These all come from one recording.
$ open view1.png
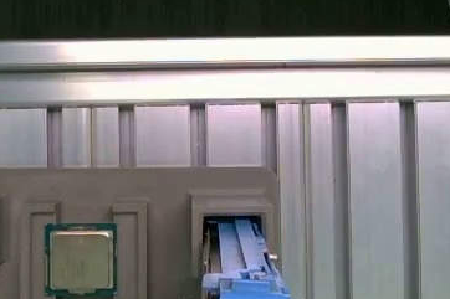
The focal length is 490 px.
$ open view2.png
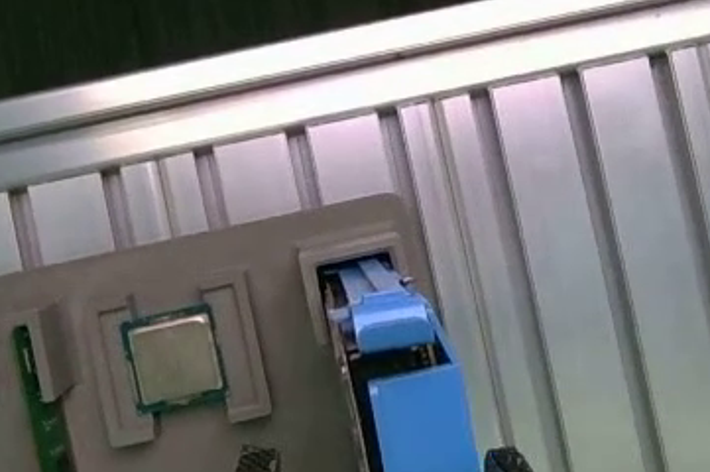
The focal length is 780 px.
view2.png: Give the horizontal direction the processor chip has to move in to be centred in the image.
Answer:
right
